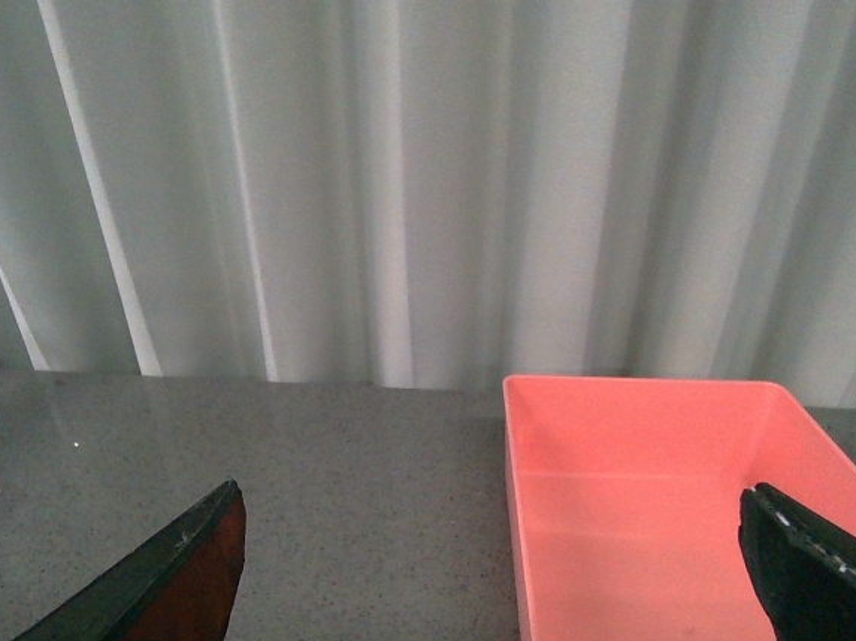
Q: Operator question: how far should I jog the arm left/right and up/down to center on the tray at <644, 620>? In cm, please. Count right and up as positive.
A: 14.0, -29.5
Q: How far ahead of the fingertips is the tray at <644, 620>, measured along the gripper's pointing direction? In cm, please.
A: 19.6
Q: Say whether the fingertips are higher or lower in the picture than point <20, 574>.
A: higher
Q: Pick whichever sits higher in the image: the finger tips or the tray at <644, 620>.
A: the finger tips
